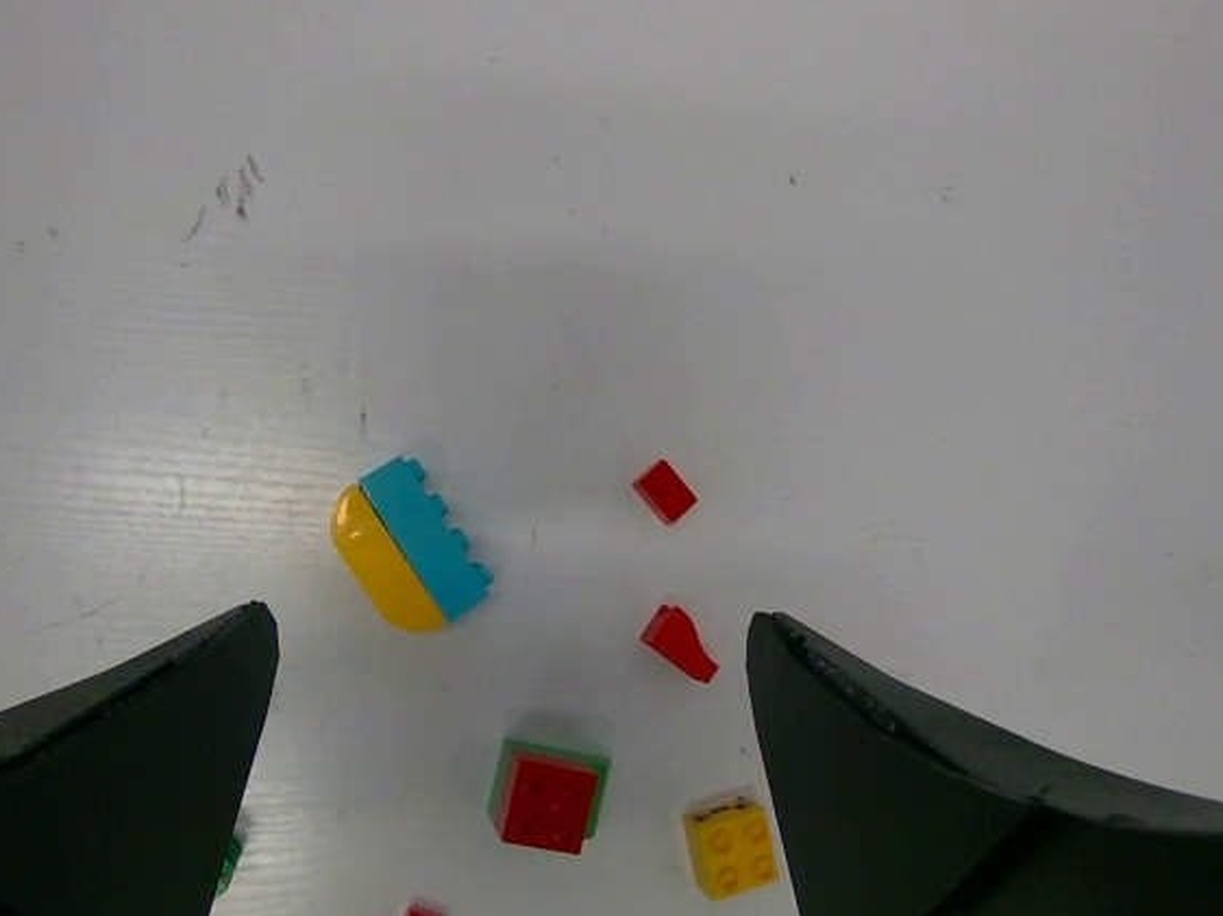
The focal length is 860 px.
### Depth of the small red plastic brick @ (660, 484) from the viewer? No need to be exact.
0.37 meters

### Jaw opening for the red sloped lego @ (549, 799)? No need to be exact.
0.03 meters

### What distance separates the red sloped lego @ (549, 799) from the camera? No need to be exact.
0.32 meters

